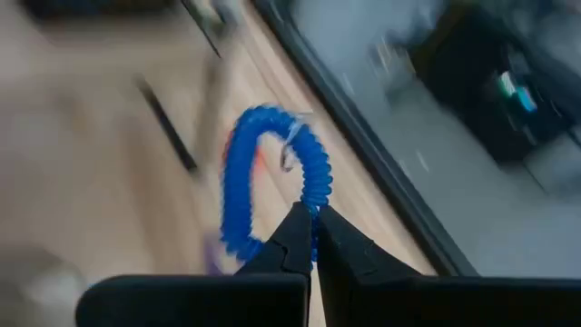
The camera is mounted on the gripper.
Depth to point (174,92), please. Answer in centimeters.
The camera is 37.4 centimeters from point (174,92).

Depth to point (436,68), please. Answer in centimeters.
The camera is 217.9 centimeters from point (436,68).

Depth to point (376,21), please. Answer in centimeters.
The camera is 232.7 centimeters from point (376,21).

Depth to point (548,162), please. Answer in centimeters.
The camera is 199.3 centimeters from point (548,162).

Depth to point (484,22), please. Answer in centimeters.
The camera is 185.7 centimeters from point (484,22).

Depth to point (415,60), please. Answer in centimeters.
The camera is 226.8 centimeters from point (415,60).

